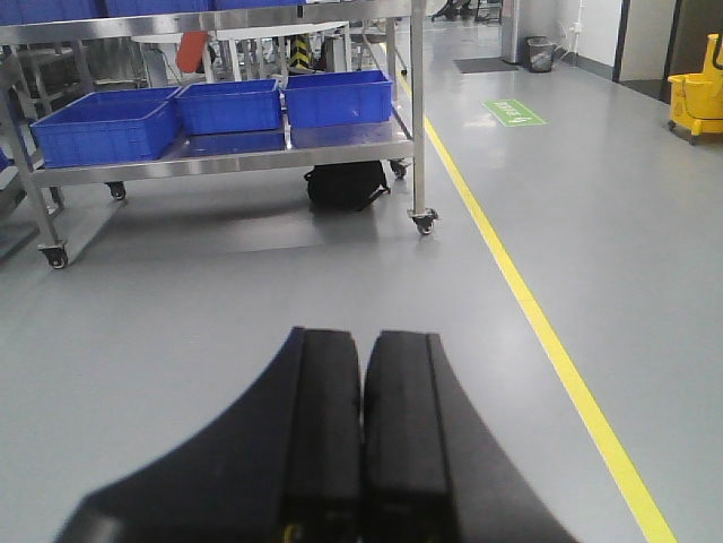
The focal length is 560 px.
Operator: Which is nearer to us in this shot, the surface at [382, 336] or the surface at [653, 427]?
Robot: surface at [382, 336]
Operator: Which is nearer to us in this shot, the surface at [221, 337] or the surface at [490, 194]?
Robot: surface at [221, 337]
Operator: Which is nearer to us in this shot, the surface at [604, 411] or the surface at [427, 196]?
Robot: surface at [604, 411]
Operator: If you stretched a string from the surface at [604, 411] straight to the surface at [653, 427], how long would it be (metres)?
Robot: 0.10
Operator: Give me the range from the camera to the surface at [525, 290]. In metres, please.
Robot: 1.82
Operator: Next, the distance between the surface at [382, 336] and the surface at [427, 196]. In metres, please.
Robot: 2.49
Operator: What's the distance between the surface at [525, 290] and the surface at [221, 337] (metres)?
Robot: 0.97
